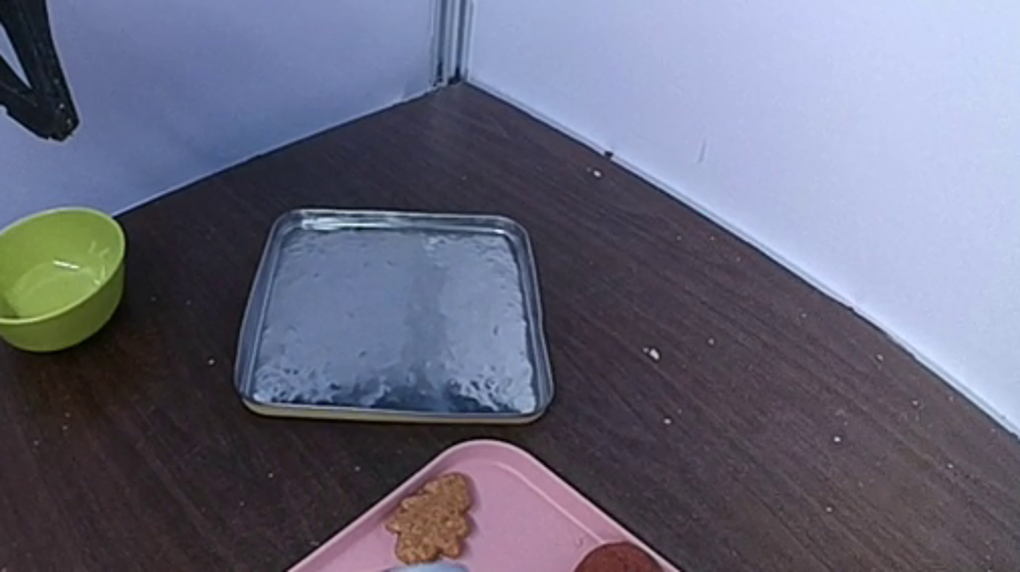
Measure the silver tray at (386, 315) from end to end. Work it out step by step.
Real size ≈ 19.1 cm
Edge pixels: (246, 311), (540, 320)
Apparent size = √((540 − 246)² + (320 − 311)²) = 294 px
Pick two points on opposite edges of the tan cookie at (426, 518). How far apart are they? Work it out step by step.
Real size ≈ 3.8 cm
Edge pixels: (390, 518), (466, 518)
Apparent size = 466 − 390 = 76 px
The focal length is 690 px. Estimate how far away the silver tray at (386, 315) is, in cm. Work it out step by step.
Distance = focal length × real size ÷ apparent size = 690 × 19.1 ÷ 294 = 44.8 cm
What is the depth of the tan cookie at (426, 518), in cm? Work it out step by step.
Distance = focal length × real size ÷ apparent size = 690 × 3.8 ÷ 76 = 34.5 cm
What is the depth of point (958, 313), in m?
0.416
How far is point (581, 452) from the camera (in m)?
0.373
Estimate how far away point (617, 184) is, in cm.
57.4
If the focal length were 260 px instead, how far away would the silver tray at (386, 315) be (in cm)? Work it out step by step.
Distance = focal length × real size ÷ apparent size = 260 × 19.1 ÷ 294 = 16.9 cm
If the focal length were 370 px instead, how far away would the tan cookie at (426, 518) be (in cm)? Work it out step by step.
Distance = focal length × real size ÷ apparent size = 370 × 3.8 ÷ 76 = 18.5 cm
